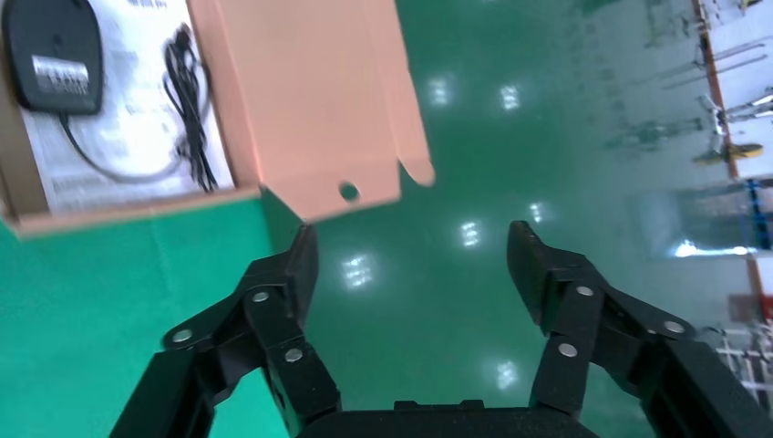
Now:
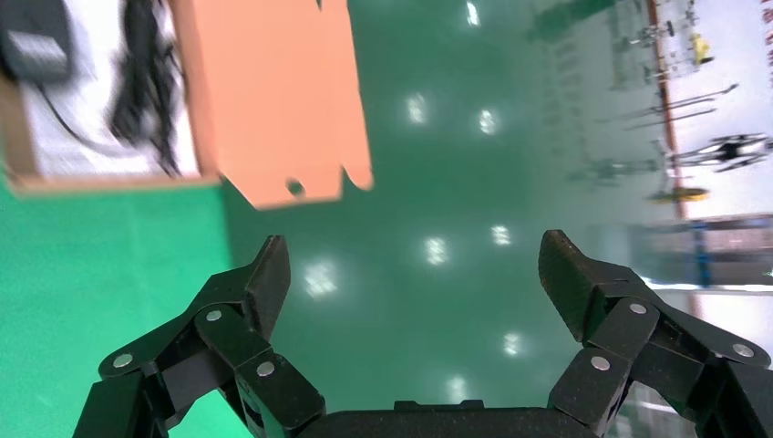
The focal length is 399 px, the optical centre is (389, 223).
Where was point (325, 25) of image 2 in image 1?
out of view
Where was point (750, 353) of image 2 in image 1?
on the gripper
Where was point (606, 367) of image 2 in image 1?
on the gripper
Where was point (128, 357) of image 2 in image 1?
on the gripper
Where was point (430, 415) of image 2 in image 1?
on the gripper
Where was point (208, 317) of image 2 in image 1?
on the gripper
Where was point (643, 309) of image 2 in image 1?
on the gripper
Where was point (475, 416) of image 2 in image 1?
on the gripper
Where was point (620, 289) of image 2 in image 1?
on the gripper
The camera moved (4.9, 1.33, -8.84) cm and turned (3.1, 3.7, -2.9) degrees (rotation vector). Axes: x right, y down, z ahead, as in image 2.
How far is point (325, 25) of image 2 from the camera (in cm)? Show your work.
Match in image 1: out of view, so can't triangulate
Estimated depth ~ 65.3 cm
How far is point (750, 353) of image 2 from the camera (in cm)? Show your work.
Match in image 1: it moves with the camera, so can't triangulate
Estimated depth ~ 8.7 cm
